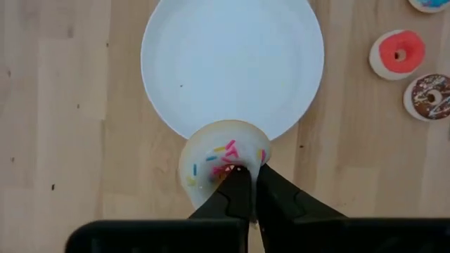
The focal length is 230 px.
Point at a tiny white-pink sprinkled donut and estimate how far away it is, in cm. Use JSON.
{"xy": [219, 161], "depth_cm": 10.4}
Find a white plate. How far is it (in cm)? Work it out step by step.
Position in the image: (232, 63)
Edge pixels: (141, 69), (322, 69)
Span in the image = 322 − 141 = 181 px
Real span ≈ 20.2 cm
Distance from the camera = focal length × real span / span in the image = 230 × 20.2 / 181 = 25.7 cm
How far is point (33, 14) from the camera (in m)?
0.282
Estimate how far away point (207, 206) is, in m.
0.065
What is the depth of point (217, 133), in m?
0.107
